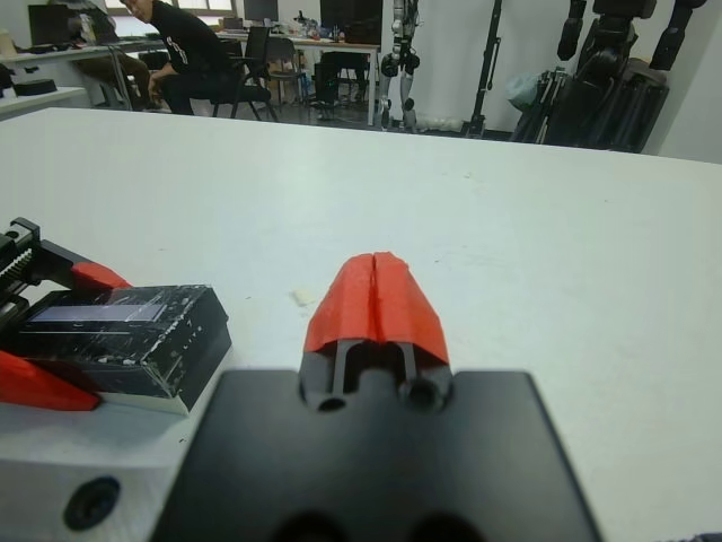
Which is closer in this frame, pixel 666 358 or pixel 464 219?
pixel 666 358

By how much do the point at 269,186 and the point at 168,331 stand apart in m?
0.273

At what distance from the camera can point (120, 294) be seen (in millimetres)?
172

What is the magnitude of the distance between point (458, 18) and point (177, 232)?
307.8cm

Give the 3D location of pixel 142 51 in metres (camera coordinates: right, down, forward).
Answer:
(-1.625, -1.710, 2.341)

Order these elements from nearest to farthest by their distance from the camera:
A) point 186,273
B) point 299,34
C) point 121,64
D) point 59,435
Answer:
point 59,435 → point 186,273 → point 121,64 → point 299,34

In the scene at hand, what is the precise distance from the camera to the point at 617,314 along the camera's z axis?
229mm

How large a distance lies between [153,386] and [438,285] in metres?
0.184

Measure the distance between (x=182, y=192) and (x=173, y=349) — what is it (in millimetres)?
279

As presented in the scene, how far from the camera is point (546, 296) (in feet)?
0.798

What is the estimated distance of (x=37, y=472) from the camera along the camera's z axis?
0.137 meters

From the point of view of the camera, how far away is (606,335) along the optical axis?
0.214 meters

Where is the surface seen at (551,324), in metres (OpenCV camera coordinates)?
(0.117, 0.021, 0.220)

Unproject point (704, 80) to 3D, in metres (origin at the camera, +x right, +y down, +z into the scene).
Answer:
(1.698, -1.080, 1.639)

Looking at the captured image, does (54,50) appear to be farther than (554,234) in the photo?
Yes

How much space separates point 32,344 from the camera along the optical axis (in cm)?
14.7

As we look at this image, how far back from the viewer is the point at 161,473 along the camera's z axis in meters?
0.140

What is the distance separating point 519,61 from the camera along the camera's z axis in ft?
8.243

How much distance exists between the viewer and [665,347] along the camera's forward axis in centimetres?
20.7

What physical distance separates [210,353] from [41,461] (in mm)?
80

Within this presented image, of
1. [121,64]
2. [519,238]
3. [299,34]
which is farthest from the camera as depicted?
[299,34]

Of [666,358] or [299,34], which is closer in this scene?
[666,358]

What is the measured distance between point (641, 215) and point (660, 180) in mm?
140
